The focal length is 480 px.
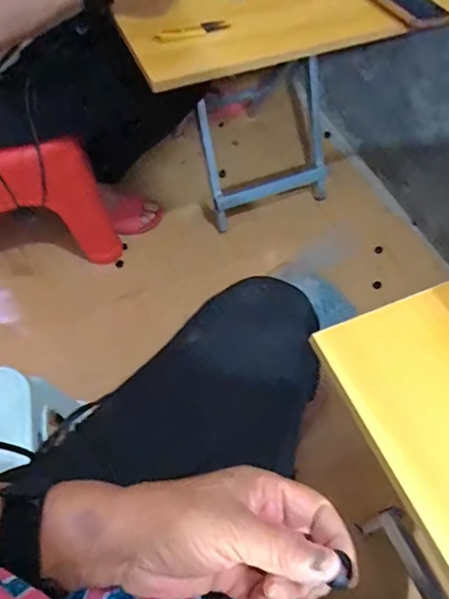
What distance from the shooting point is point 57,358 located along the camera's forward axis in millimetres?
1090

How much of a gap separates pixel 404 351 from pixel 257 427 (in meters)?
0.155

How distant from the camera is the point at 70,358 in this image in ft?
3.628

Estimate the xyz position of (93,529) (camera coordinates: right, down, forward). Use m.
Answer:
(-0.070, 0.122, 0.253)

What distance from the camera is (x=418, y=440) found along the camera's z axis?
38.9 centimetres

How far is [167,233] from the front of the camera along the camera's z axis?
3.633 ft

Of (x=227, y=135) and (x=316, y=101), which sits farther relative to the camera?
(x=227, y=135)

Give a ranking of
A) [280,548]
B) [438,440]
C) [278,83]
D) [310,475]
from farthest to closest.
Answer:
[278,83]
[310,475]
[438,440]
[280,548]

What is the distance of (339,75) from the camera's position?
1215mm

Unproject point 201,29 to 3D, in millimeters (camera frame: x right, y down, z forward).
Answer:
(-33, -379, 666)

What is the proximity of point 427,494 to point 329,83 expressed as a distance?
3.676ft

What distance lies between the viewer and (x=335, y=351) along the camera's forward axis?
1.339 ft

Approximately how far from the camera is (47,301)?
103.2cm

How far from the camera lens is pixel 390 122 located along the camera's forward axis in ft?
3.972

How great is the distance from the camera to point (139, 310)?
1.136 meters

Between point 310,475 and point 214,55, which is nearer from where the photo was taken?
point 214,55

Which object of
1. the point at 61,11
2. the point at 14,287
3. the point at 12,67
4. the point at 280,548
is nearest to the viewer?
the point at 280,548

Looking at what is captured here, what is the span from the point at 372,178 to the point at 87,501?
118.8cm

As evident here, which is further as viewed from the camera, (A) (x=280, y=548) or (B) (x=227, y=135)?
(B) (x=227, y=135)

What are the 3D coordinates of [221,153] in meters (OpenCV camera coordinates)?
(-0.008, -0.424, 1.380)

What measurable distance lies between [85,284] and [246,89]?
70.2 centimetres

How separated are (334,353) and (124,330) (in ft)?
2.616

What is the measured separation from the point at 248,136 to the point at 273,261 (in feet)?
1.555
